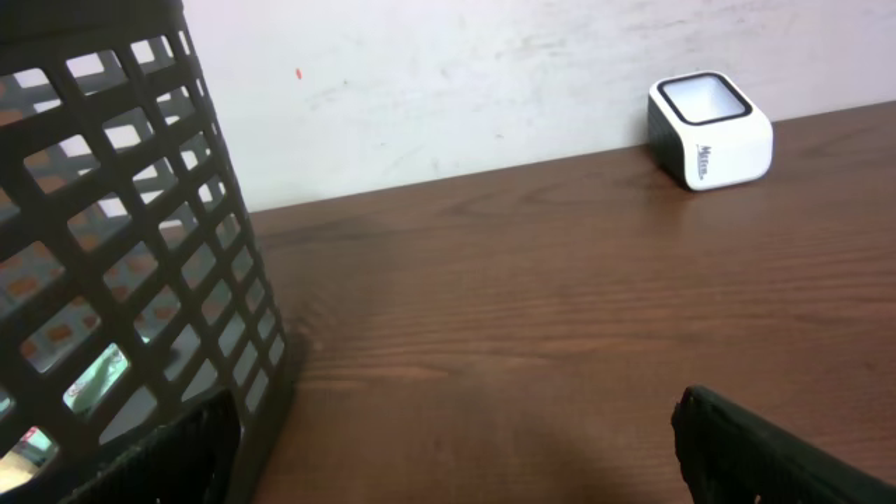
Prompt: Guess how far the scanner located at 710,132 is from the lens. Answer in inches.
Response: 17.3 in

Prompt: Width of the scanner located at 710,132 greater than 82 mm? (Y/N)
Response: Y

